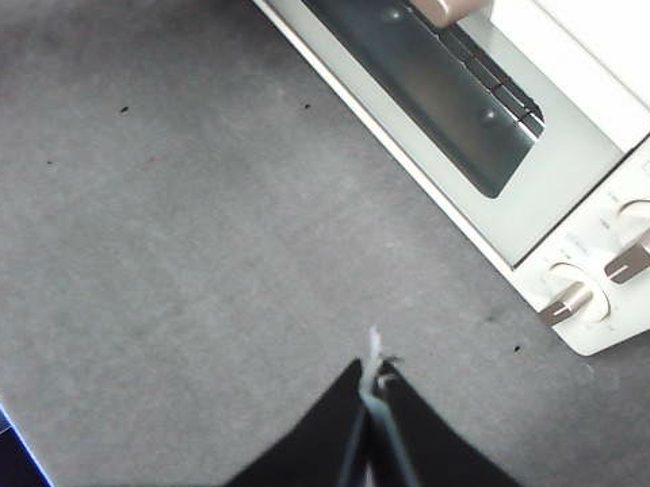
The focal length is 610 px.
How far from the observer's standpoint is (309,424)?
98 mm

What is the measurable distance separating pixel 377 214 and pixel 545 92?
0.557 ft

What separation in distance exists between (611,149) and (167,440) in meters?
0.27

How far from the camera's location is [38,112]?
1.349 ft

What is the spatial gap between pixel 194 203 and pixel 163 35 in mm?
130

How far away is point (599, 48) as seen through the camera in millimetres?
212

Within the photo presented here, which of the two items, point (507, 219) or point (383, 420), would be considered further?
point (507, 219)

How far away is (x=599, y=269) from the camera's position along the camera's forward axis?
27.9 cm

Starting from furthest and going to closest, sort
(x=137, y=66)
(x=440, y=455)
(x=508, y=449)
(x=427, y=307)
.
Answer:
(x=137, y=66) → (x=427, y=307) → (x=508, y=449) → (x=440, y=455)

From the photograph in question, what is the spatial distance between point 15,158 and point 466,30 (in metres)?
0.29

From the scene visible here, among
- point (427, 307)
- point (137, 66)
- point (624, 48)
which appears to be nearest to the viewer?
point (624, 48)

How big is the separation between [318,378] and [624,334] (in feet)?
0.56

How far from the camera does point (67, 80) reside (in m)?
0.42

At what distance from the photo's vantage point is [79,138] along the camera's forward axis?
40.6cm

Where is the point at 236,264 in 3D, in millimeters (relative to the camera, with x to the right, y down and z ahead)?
(-55, 13, 382)

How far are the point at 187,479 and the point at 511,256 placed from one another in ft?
0.72

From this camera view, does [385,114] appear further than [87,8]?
No

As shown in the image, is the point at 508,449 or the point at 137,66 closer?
the point at 508,449

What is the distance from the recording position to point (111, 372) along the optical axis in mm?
355

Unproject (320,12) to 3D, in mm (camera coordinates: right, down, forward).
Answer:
(-3, -156, 419)

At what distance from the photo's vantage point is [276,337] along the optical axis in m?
0.37

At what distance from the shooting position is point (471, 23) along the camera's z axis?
0.25 metres

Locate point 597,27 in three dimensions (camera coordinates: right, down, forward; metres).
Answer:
(0.096, -0.076, 0.211)
